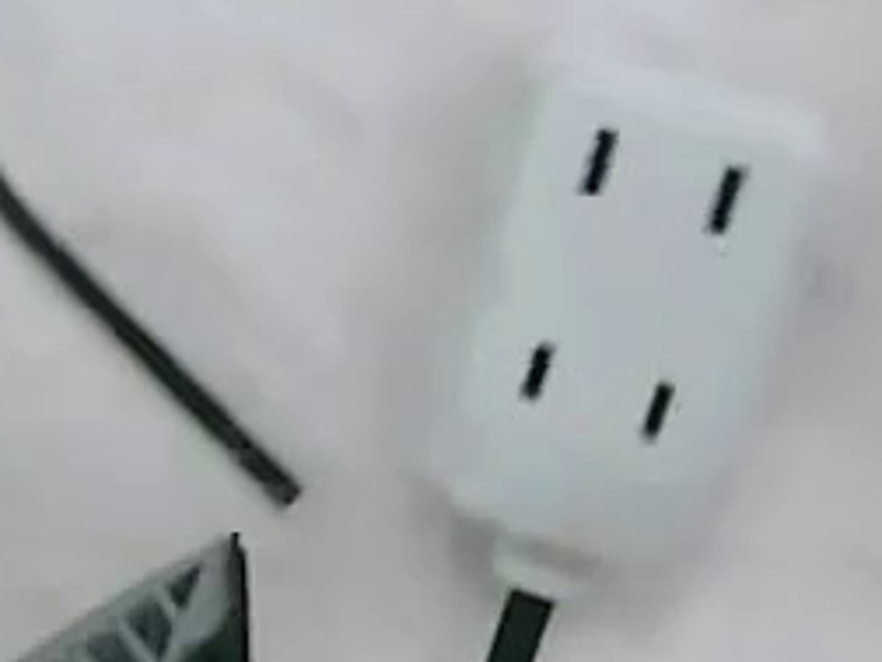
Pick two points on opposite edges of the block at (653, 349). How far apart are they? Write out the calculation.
Physical size: about 3.1 cm
Edge pixels: (477, 287), (761, 387)
Apparent size = sqrt((761 - 477)^2 + (387 - 287)^2) = 301 px
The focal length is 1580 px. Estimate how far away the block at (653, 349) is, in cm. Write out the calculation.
Distance = focal length * physical size / apparent size = 1580 * 3.1 / 301 = 16.3 cm
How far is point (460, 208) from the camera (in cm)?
16.9
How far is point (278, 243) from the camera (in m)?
0.174
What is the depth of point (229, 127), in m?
0.172
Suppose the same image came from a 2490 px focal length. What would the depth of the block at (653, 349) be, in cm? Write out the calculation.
Distance = focal length * physical size / apparent size = 2490 * 3.1 / 301 = 25.6 cm
